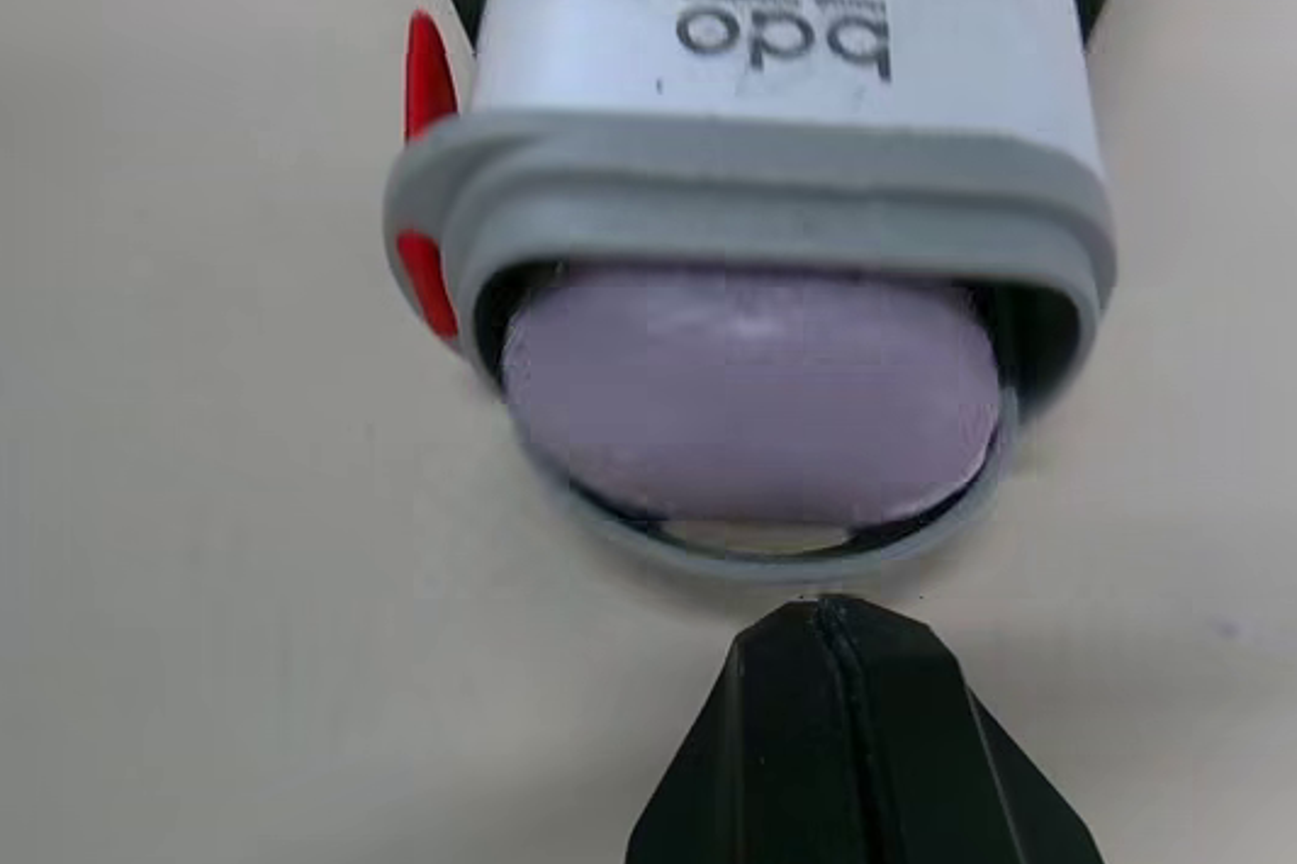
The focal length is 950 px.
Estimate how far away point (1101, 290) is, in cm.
9.4
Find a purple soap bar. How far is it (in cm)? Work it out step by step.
Location: (733, 395)
Opposite edges: (508, 385), (999, 407)
Size in the image = √((999 − 508)² + (407 − 385)²) = 491 px
True size ≈ 4.7 cm
Distance from the camera = focal length × true size ÷ size in the image = 950 × 4.7 ÷ 491 = 9.1 cm
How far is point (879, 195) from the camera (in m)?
0.084
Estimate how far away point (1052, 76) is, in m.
0.091
